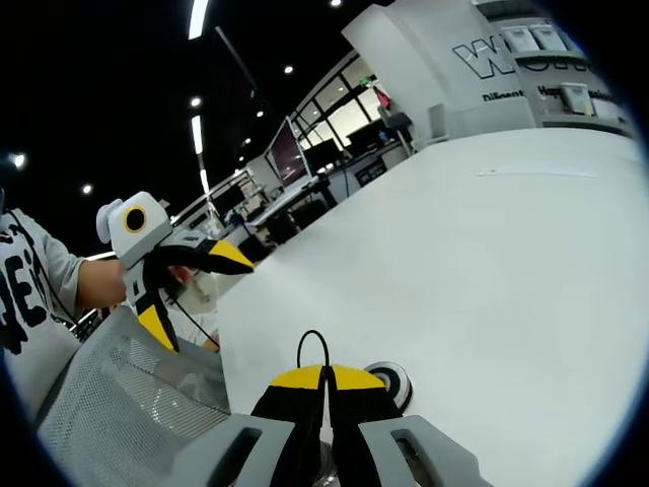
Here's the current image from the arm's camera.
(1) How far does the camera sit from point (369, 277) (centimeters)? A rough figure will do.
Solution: 27 cm.
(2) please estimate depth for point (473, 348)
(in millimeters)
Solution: 121 mm.
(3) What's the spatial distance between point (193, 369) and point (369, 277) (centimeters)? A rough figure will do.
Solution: 30 cm.
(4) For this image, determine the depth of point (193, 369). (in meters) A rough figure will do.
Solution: 0.25 m.
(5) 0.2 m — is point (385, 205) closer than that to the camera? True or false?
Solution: False.
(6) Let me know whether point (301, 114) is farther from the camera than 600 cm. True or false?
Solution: False.
